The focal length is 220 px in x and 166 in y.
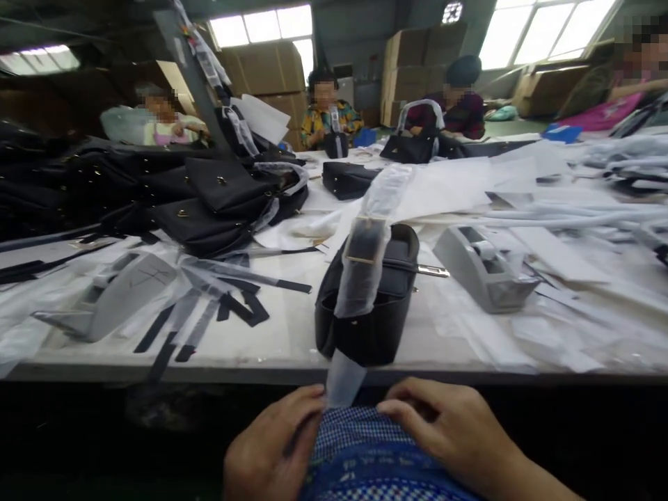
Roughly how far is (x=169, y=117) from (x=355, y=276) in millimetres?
1943

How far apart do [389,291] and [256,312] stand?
0.897 ft

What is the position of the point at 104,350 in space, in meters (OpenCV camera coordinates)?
(-0.402, 0.233, 0.365)

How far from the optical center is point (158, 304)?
43.9 cm

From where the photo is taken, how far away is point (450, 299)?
40.5 cm

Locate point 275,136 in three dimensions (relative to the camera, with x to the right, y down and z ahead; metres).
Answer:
(-0.203, -0.521, 0.744)

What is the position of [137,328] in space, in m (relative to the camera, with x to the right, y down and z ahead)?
(-0.374, 0.197, 0.400)

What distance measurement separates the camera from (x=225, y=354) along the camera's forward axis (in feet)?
1.128

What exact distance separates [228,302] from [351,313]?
0.327 m

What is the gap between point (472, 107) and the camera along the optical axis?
52.24 inches

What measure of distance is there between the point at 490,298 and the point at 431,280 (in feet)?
0.338

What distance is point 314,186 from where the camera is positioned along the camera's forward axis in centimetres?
85.8

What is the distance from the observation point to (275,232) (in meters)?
0.611

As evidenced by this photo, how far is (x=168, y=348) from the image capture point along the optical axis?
1.171ft

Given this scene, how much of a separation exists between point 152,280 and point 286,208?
405 millimetres

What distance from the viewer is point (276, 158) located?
1.041 metres

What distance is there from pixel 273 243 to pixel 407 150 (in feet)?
3.119

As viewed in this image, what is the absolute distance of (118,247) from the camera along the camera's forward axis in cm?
60.5
